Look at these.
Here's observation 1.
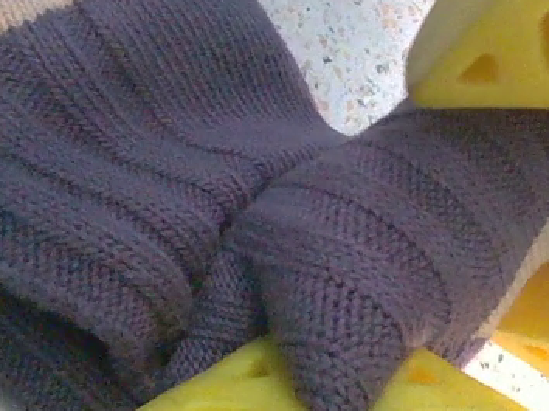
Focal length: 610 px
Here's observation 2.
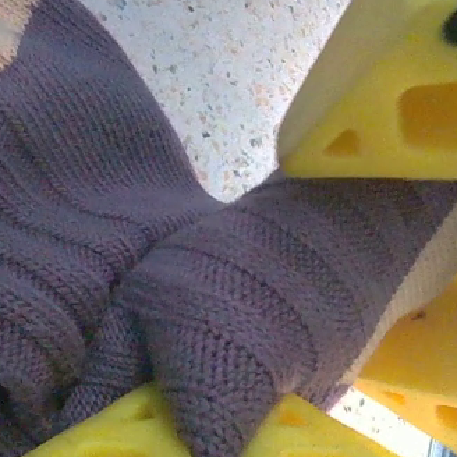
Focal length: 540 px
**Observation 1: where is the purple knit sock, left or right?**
left

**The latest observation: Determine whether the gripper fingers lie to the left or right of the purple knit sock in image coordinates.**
right

